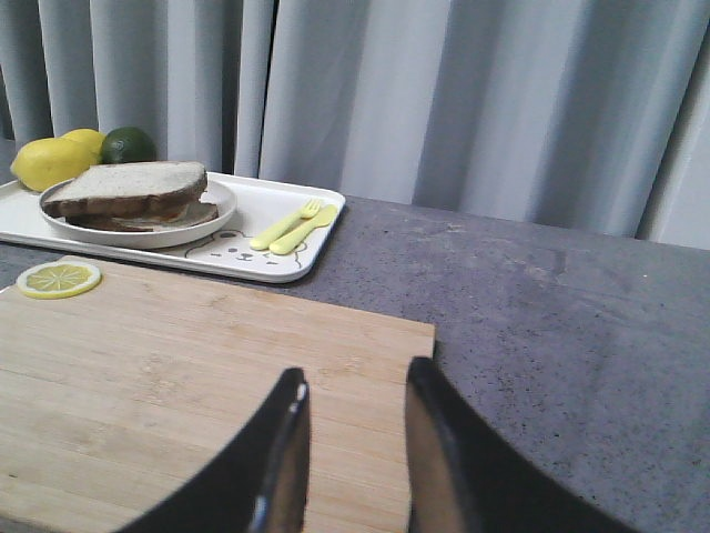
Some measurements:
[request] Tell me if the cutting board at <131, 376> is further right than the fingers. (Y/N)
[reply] N
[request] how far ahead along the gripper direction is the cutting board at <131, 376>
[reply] 196 mm
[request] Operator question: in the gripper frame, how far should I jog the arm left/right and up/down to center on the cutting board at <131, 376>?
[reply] left 142 mm, then down 122 mm
